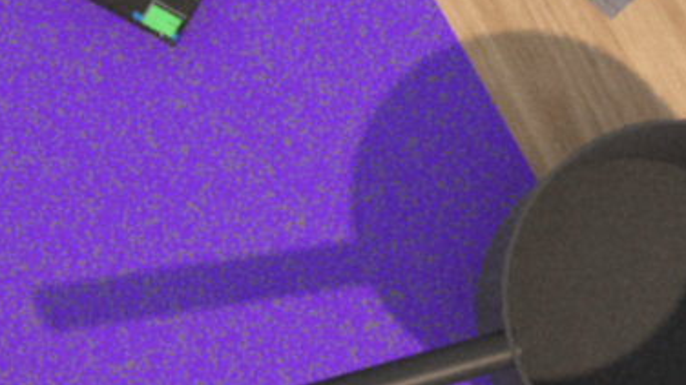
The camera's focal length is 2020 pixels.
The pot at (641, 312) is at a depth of 1.23 metres.
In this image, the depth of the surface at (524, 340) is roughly 1.22 metres.
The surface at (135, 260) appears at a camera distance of 1.21 metres.
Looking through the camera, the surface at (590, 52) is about 1.25 metres away.
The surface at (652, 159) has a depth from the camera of 1.24 metres.
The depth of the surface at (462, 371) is 1.10 metres.
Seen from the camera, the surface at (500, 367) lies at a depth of 1.11 metres.
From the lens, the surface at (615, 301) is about 1.23 metres away.
